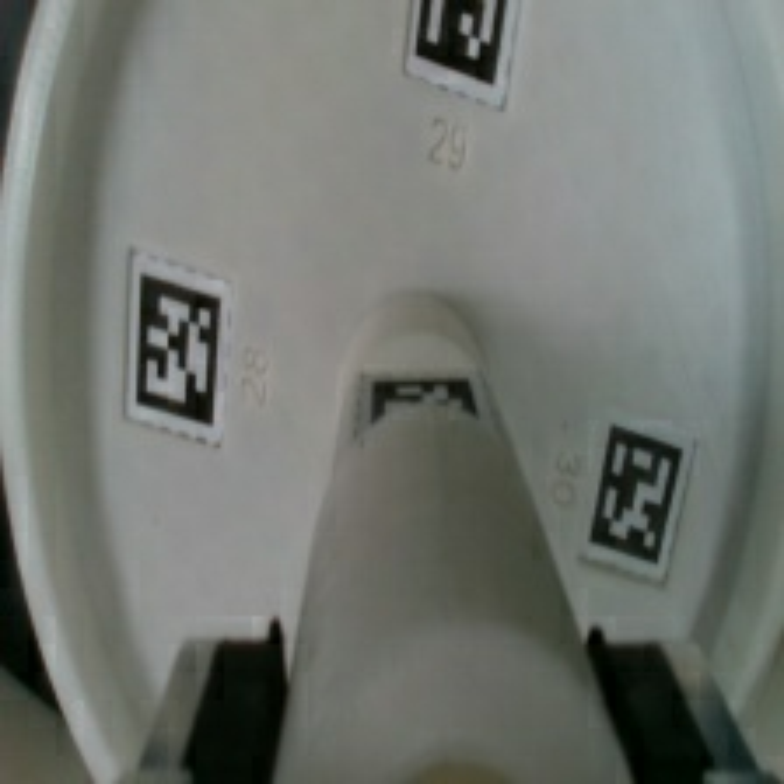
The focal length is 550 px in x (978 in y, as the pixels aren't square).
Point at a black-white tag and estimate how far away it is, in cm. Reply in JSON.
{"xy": [180, 316], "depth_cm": 14.4}
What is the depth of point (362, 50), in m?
0.134
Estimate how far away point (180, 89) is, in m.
0.135
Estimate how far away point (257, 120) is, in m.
0.136
